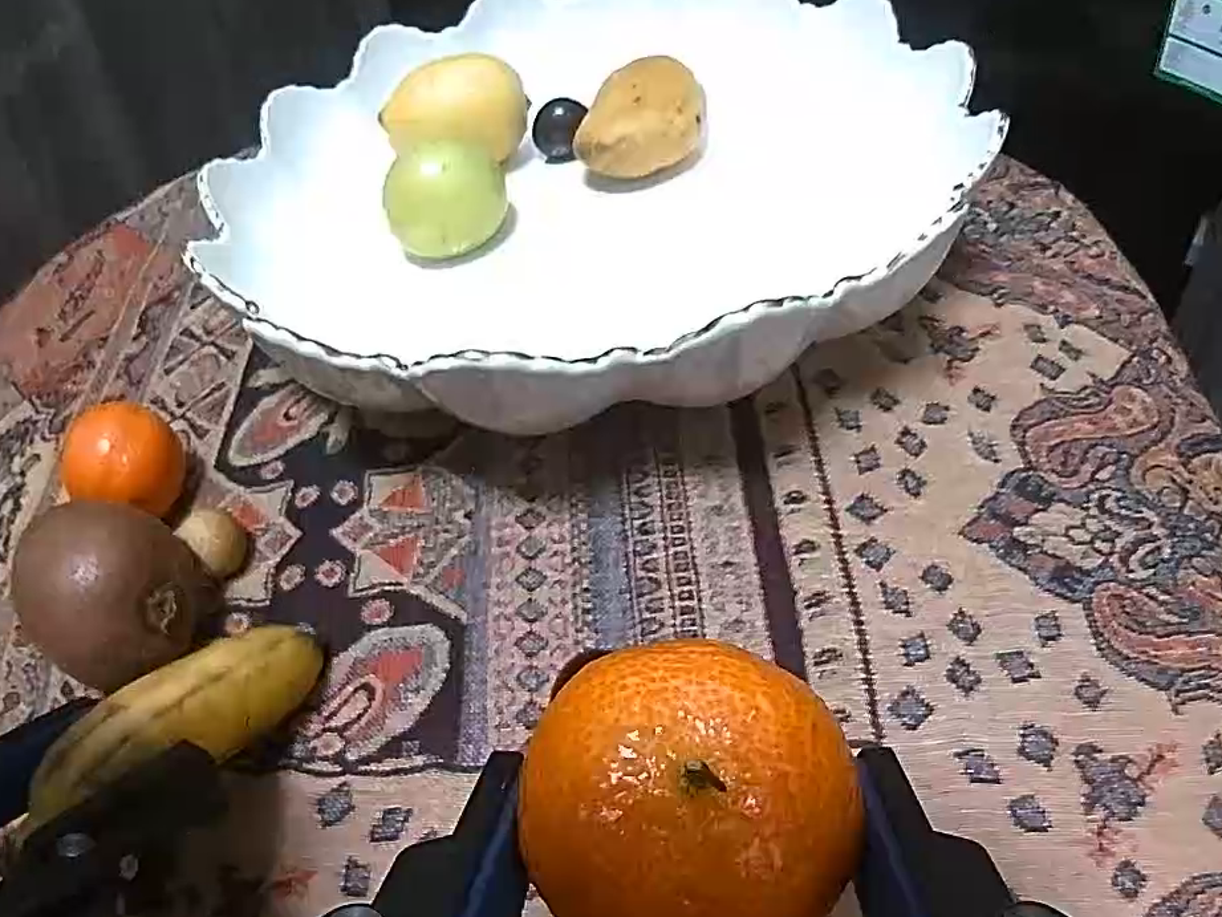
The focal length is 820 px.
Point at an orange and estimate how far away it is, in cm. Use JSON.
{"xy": [687, 780], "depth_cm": 9.3}
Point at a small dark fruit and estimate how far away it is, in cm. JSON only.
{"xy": [561, 116], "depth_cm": 30.9}
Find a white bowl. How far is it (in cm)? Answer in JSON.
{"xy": [820, 206], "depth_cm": 28.9}
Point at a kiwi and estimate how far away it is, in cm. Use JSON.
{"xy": [113, 595], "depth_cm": 17.9}
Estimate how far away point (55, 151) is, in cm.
37.3
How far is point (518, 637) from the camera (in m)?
0.212
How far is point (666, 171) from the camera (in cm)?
31.5
